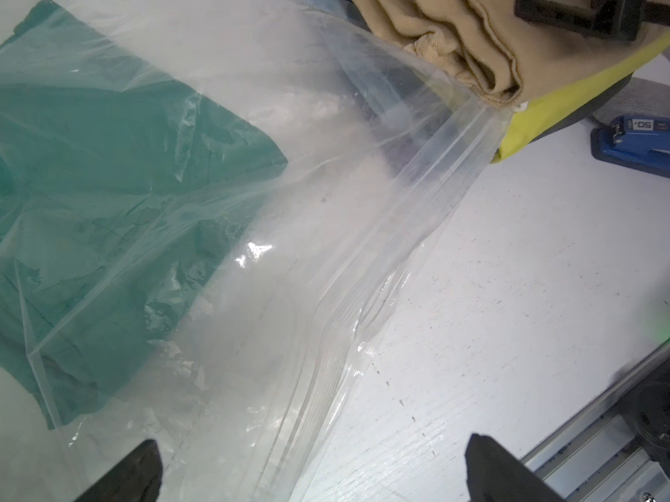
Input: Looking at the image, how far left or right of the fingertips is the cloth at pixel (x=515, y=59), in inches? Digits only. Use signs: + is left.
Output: -5.1
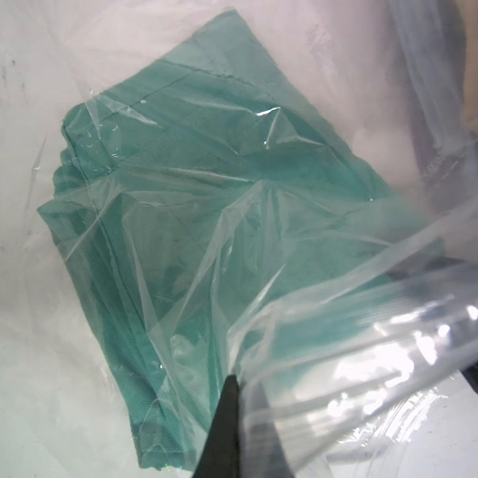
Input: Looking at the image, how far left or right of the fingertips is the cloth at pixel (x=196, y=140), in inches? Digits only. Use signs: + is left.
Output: +1.7
